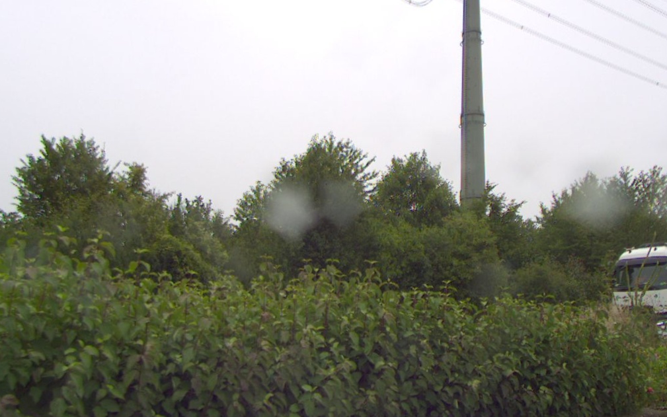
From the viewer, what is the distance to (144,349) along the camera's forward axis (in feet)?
8.06

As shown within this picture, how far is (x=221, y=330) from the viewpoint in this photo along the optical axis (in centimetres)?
263

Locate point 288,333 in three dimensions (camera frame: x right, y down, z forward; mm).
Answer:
(-200, 529, 2833)

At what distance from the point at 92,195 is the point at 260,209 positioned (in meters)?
8.91

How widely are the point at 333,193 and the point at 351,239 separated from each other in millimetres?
3172

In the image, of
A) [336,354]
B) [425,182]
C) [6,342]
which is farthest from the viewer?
[425,182]

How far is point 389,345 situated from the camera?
2.99m

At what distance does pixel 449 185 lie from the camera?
4308 centimetres

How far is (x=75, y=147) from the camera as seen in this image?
30287mm

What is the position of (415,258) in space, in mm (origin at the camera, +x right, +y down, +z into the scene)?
(3779, 2242, 30181)

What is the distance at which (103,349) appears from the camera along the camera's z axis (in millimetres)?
2393

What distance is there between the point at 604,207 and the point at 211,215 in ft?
79.7

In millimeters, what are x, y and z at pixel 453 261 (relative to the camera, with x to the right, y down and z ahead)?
(5607, 2429, 30794)

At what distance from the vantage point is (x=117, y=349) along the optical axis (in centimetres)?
240

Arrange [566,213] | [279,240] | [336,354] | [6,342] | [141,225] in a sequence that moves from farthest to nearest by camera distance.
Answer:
1. [566,213]
2. [279,240]
3. [141,225]
4. [336,354]
5. [6,342]

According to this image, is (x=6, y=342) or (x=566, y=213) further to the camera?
(x=566, y=213)

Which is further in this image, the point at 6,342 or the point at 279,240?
the point at 279,240

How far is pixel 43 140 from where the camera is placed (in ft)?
99.8

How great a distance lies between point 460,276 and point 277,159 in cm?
1242

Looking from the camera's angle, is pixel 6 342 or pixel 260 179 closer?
pixel 6 342

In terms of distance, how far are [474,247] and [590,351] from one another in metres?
28.1

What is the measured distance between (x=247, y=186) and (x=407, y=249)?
1037 centimetres

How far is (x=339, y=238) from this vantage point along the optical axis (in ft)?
94.5
